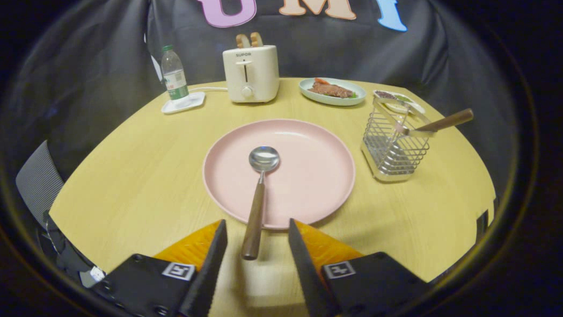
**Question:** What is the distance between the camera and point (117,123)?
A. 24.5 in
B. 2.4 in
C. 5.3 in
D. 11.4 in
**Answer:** A.

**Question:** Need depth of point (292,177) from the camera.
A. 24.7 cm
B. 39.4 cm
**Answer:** A.

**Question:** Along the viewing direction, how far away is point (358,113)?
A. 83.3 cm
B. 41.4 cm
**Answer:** B.

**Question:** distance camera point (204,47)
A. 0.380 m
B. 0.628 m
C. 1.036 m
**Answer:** B.

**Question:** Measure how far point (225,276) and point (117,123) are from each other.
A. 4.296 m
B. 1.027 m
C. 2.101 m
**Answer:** B.

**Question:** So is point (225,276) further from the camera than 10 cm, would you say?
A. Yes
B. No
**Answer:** A.

